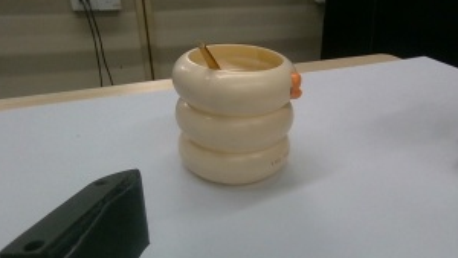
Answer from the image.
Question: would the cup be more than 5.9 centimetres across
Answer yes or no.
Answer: yes

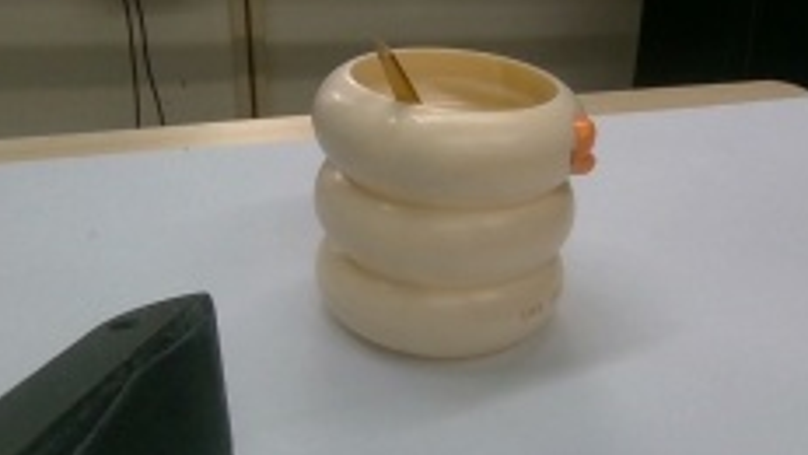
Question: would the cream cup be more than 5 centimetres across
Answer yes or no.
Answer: yes

